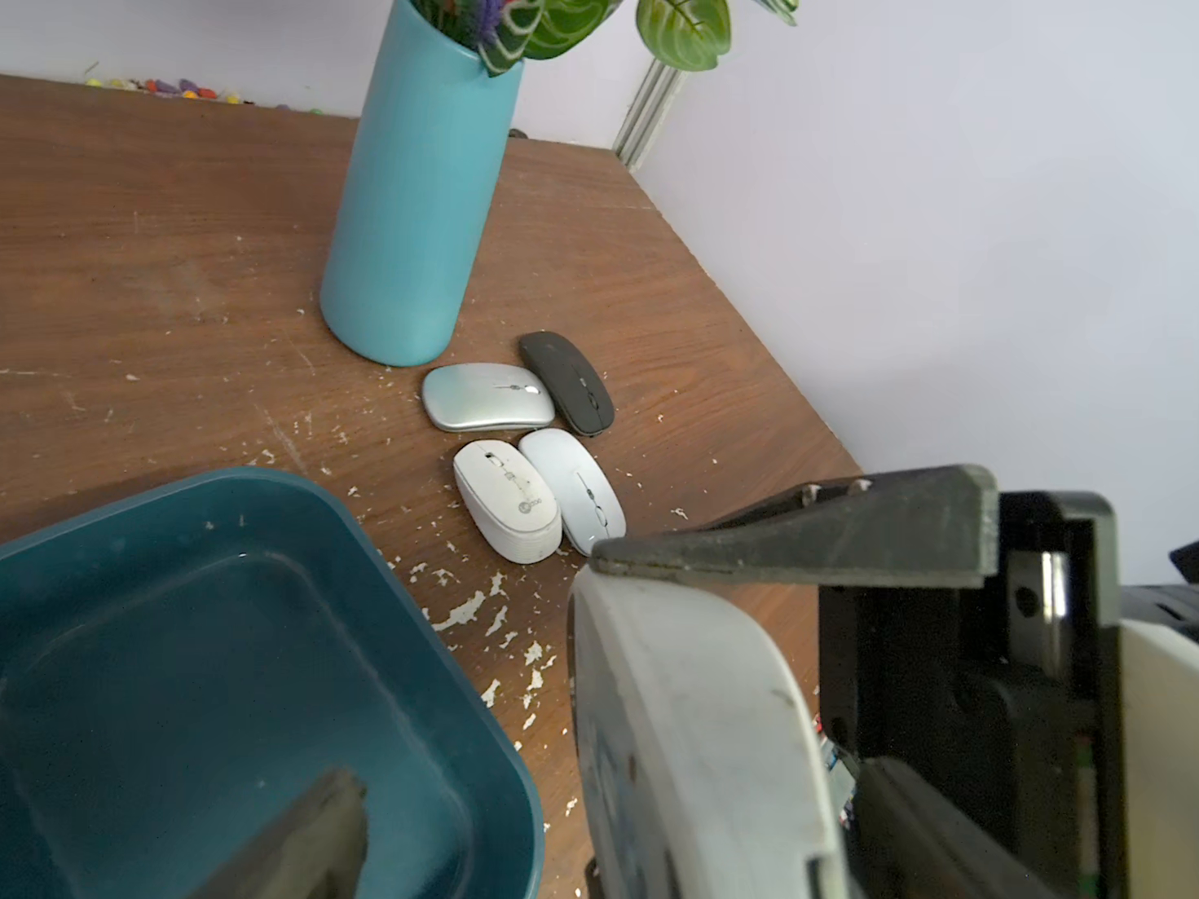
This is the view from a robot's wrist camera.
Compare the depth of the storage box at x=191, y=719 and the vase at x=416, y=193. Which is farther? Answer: The vase lies farther out.
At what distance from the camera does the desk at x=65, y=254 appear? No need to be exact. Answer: Depth: 13 inches.
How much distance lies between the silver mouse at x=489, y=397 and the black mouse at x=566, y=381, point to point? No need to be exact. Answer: They're about 3 inches apart.
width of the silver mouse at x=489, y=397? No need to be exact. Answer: I'd put it at 2 inches.
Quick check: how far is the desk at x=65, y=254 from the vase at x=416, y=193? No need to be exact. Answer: It's about 9 inches.
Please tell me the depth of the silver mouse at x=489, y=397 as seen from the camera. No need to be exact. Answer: I'd estimate 17 inches.
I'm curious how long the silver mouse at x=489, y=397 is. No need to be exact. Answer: That's around 4 inches.
